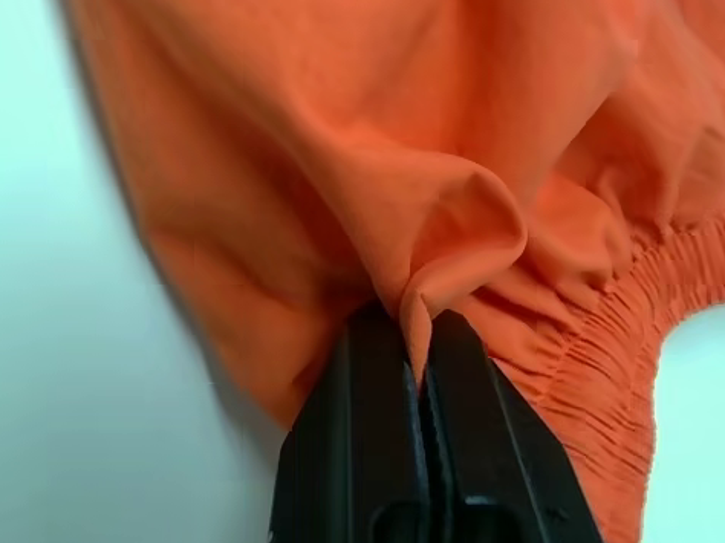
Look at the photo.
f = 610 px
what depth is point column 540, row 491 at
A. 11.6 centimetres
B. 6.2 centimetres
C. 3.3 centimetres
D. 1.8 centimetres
B
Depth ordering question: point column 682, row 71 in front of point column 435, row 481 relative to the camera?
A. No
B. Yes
A
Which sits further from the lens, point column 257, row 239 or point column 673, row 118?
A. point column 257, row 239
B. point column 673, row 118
B
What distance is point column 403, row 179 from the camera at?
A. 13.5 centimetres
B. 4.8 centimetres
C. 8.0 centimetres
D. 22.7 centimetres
C
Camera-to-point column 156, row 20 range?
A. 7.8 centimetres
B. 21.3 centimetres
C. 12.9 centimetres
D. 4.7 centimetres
A
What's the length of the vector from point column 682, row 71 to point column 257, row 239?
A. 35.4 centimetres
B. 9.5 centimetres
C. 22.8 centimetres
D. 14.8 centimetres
B
